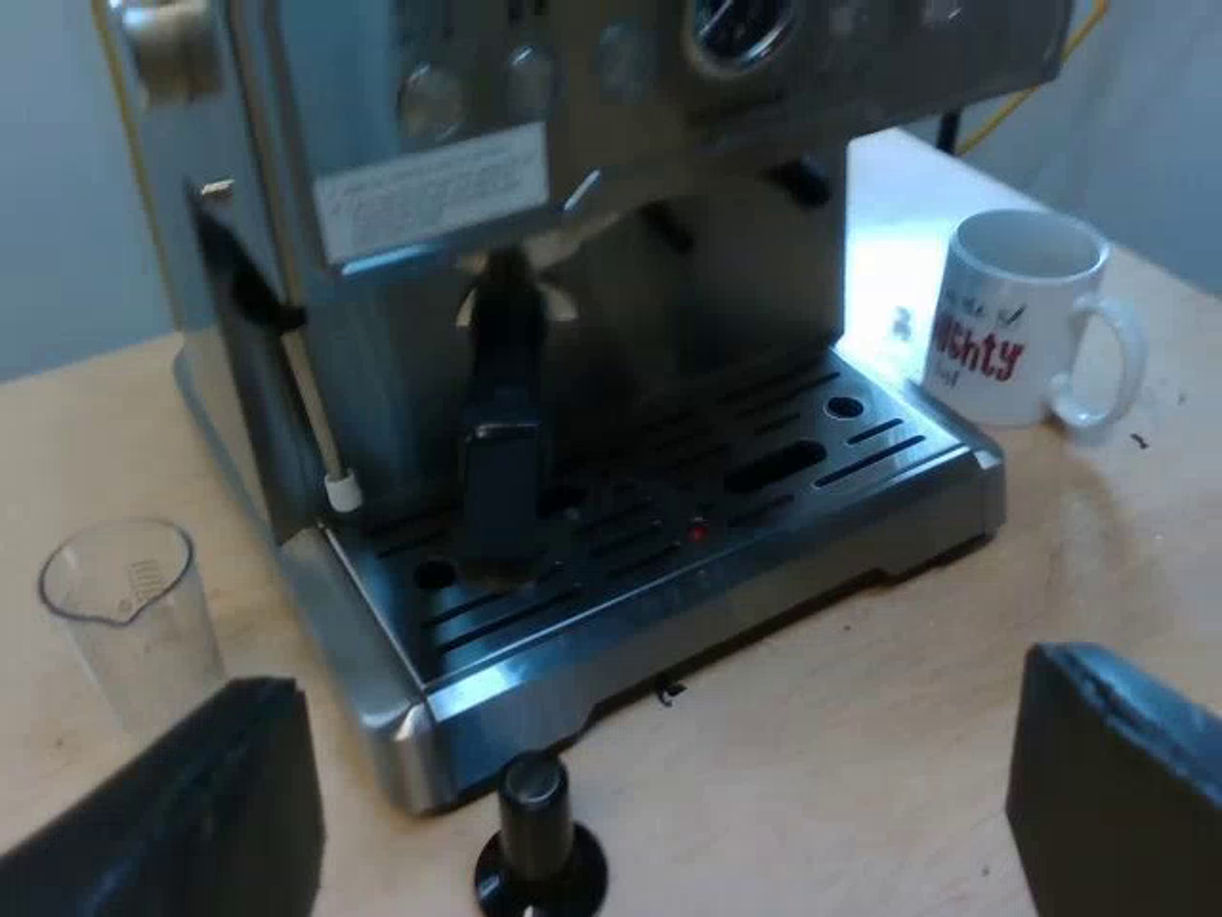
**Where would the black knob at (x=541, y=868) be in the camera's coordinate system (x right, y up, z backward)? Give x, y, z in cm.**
(-3.0, -13.3, -40.8)

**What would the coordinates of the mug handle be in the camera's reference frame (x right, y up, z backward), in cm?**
(24.9, 8.8, -59.1)

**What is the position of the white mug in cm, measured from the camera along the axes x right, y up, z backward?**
(20.1, 9.8, -59.5)

